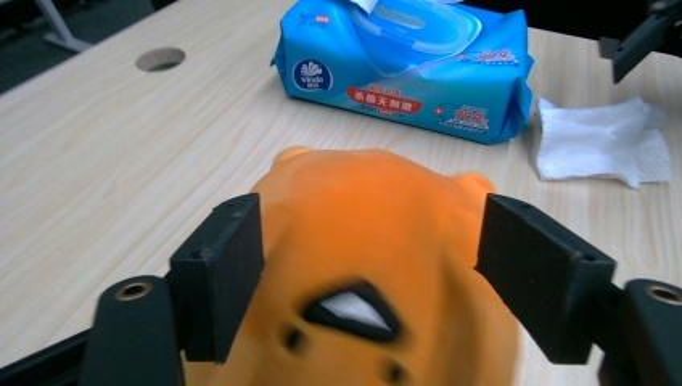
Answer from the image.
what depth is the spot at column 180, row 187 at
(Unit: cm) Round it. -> 25 centimeters.
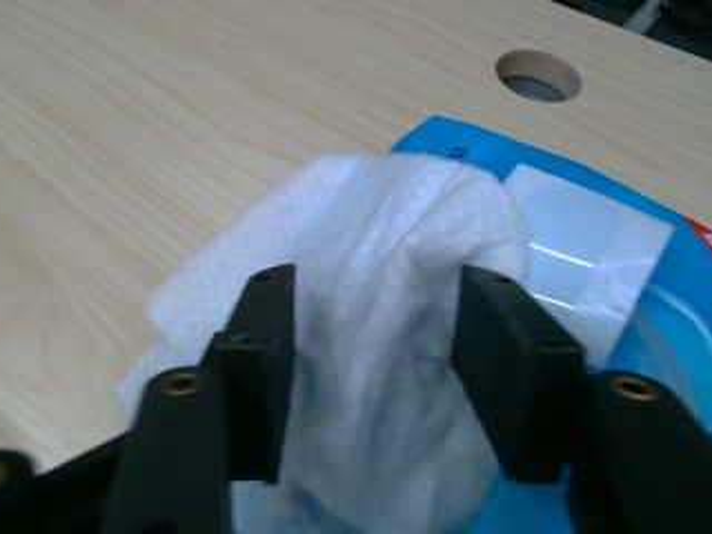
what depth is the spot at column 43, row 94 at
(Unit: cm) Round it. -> 24 centimeters.
